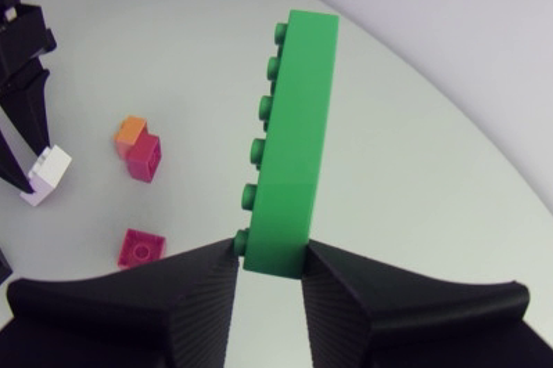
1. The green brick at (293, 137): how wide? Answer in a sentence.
Measured across, the green brick at (293, 137) comes to 0.023 m.
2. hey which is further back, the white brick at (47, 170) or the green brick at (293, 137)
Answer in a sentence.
Of the white brick at (47, 170) and the green brick at (293, 137), the more distant from the viewpoint is the white brick.
